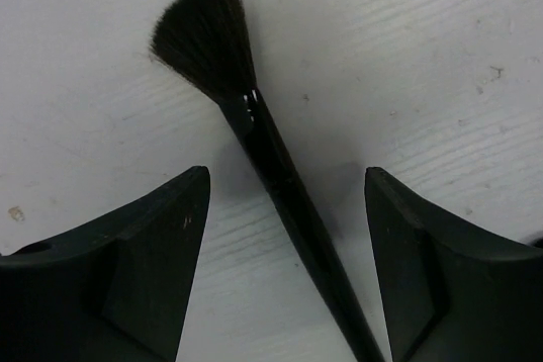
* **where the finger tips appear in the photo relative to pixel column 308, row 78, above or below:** below
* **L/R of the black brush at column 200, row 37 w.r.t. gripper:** left
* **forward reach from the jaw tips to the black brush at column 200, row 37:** 1.3 inches
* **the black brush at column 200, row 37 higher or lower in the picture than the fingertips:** higher
